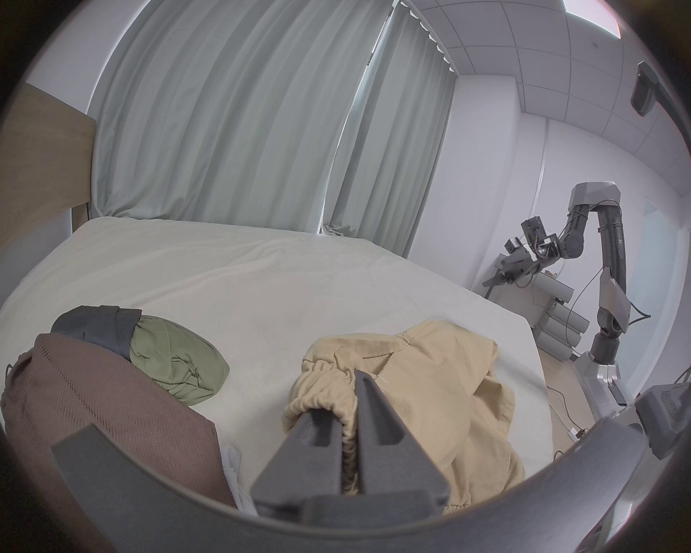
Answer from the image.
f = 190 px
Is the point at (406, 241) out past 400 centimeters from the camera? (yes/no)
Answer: no
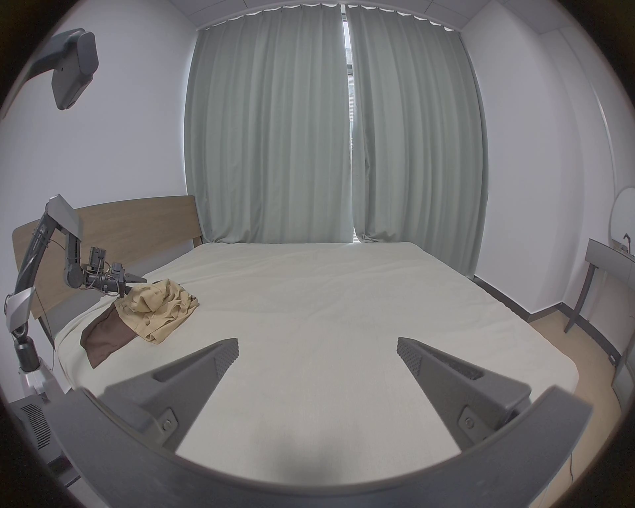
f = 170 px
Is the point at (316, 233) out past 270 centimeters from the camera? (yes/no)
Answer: no
